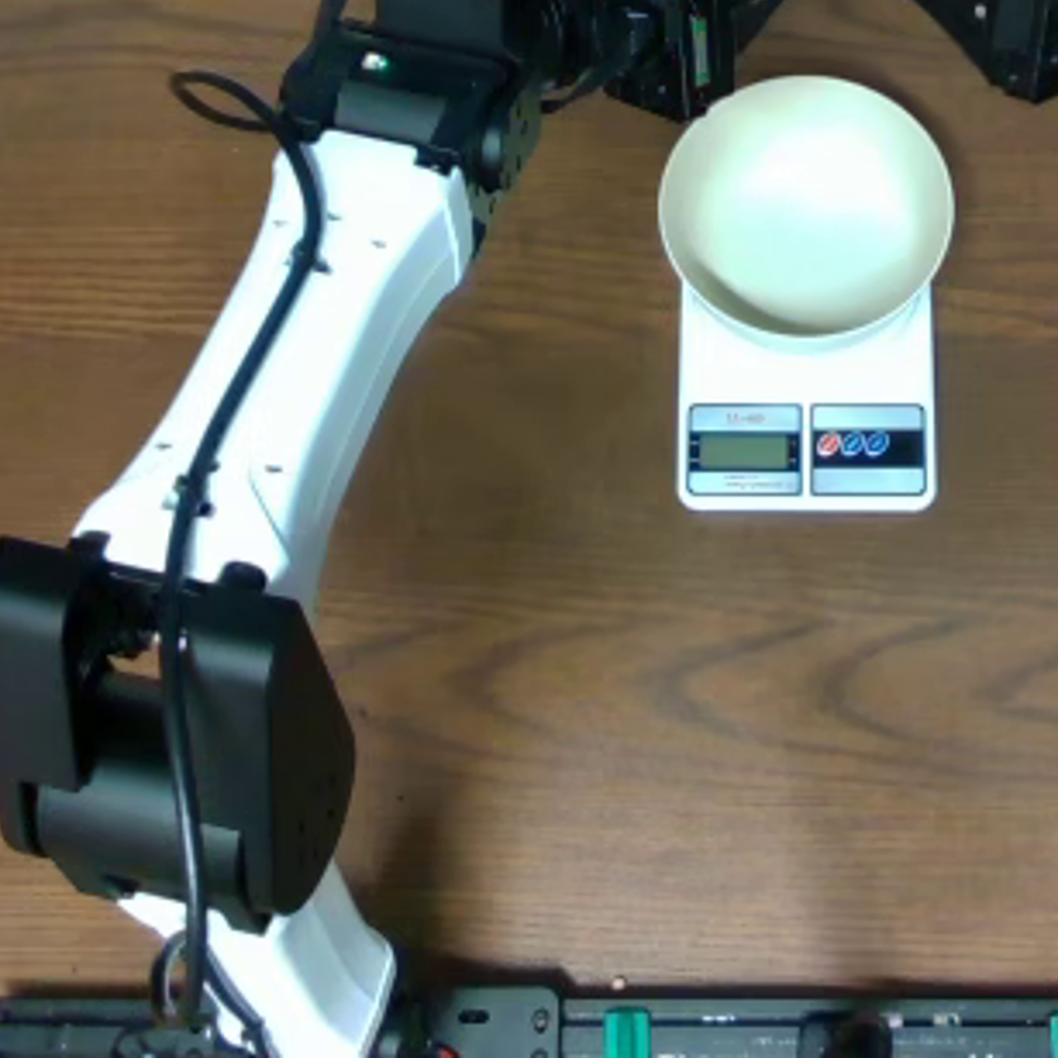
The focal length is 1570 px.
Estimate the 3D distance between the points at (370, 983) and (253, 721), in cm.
28.1
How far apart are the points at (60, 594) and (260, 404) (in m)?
0.081
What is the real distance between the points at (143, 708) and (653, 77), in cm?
35.4
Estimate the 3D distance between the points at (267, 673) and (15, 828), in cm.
11.6
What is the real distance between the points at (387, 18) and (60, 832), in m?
0.313
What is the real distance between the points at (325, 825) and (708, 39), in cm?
36.2
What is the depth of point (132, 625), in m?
0.484
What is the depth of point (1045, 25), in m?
0.596
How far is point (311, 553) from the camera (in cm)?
49.2
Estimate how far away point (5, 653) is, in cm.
44.5
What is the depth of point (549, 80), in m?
0.648
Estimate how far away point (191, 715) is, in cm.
44.3
